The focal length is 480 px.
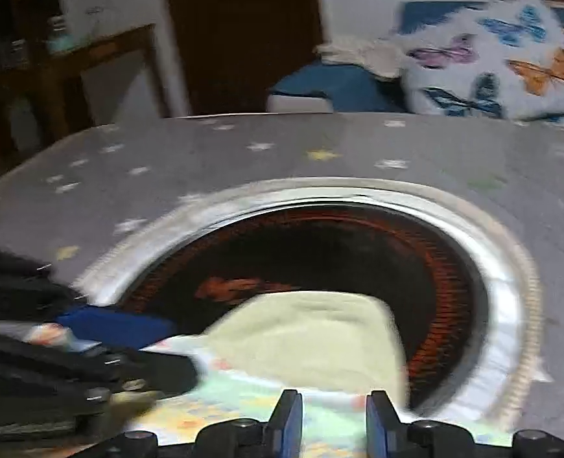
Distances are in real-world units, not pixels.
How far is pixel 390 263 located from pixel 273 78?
2.245 m

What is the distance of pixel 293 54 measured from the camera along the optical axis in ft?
7.478

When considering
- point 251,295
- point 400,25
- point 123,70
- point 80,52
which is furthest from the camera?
point 123,70

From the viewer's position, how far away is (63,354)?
0.516 feet

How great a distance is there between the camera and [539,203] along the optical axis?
0.322 m

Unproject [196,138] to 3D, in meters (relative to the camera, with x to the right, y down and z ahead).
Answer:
(-0.108, -0.113, 0.593)

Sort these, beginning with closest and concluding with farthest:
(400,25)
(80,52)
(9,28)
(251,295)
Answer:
(251,295), (400,25), (80,52), (9,28)

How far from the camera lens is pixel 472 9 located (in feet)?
4.742

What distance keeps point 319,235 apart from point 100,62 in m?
2.212

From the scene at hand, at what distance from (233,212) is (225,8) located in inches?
89.39

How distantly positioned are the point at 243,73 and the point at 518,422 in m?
2.482

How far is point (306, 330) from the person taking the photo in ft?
0.770

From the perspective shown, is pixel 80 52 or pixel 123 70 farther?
pixel 123 70

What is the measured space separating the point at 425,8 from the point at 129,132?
1412 mm

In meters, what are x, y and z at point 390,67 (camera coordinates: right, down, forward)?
(0.339, -0.530, 1.482)

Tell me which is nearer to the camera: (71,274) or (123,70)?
(71,274)

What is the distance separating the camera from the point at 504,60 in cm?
130.5

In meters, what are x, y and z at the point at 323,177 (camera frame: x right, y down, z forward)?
(0.035, -0.045, 0.420)

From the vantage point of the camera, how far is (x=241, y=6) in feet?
7.526

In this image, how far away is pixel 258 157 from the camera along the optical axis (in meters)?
0.493

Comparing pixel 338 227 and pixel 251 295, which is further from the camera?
pixel 338 227

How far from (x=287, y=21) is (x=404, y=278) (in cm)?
219.7

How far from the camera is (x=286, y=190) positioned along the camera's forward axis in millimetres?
408
